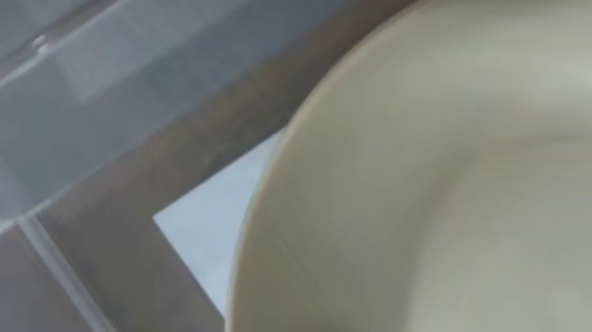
When the spot at pixel (123, 0) and the spot at pixel (422, 20) are compared by camera distance, the farther is the spot at pixel (123, 0).
From where the picture was taken, the spot at pixel (550, 290) is about 18.0 centimeters away.
From the look of it, the spot at pixel (380, 259) is 18.5 centimeters from the camera.
Of the spot at pixel (433, 317) and the spot at pixel (183, 202), the camera is closer to the spot at pixel (433, 317).
From the lens, the spot at pixel (471, 27) is about 15.8 centimeters away.
